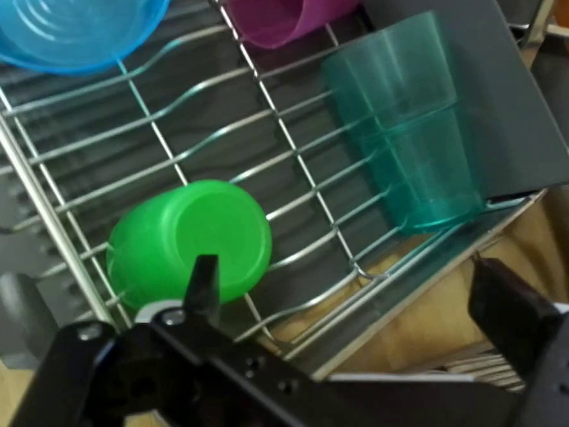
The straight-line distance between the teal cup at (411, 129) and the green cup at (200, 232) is 7 in.
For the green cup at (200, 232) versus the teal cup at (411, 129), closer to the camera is the green cup.
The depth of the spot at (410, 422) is 3 in.
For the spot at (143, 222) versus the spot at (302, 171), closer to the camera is the spot at (143, 222).
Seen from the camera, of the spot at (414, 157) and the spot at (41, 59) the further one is the spot at (414, 157).
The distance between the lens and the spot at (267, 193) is 14 in.
